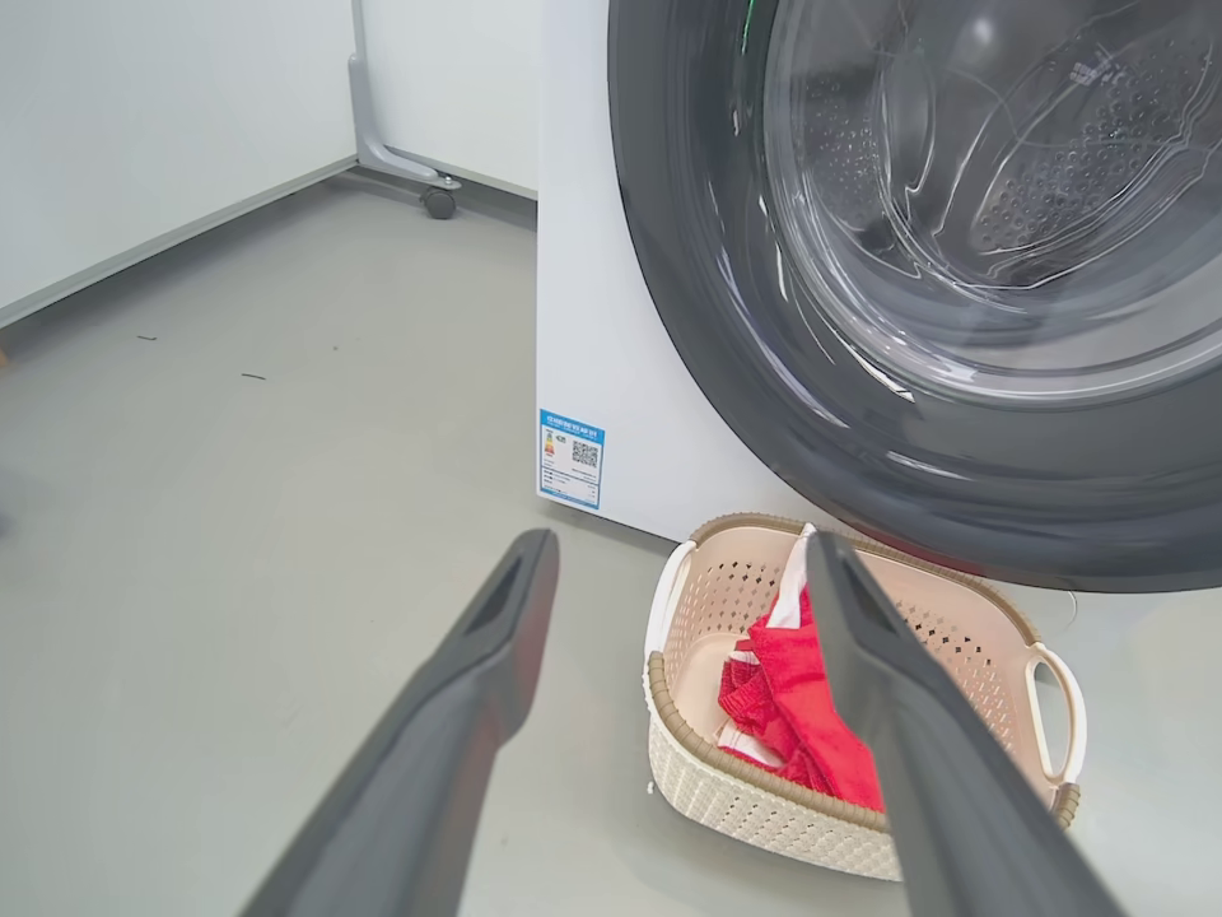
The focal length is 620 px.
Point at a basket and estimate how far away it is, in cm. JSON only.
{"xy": [744, 791], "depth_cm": 35.2}
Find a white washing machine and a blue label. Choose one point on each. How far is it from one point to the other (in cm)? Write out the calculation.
White washing machine: at (603, 320), depth: about 47.9 cm
Blue label: at (568, 460), depth: about 59.2 cm
Difference across the image: about 12.2 cm
Depth difference = 59.2 - 47.9 = 11.3 cm
Straight-line distance = sqrt(difference across the image^2 + depth difference^2) = sqrt(12.2^2 + 11.3^2) = 16.6 cm
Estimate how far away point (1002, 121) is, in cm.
35.0
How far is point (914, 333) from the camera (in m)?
0.407
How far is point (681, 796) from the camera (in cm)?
39.1
